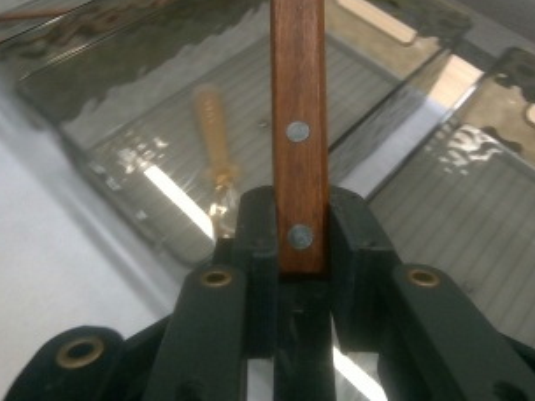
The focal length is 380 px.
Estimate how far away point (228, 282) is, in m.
0.068
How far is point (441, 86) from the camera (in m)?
0.336
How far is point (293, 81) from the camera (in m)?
0.093
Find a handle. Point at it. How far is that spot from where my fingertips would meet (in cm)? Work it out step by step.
Where the fingertips would meet: pixel (294, 213), depth ≈ 11.2 cm
Handle: pixel (299, 112), depth ≈ 9.2 cm
Ahead = object depth - fingertip depth = 9.2 - 11.2 = -2.0 cm
Right of the fingertips ≈ 0.0 cm
Down from the fingertips ≈ -2.5 cm
Straight-line distance = sqrt(ahead^2 + right^2 + down^2) = sqrt((-2.0)^2 + 0.0^2 + (-2.5)^2) = 3.2 cm
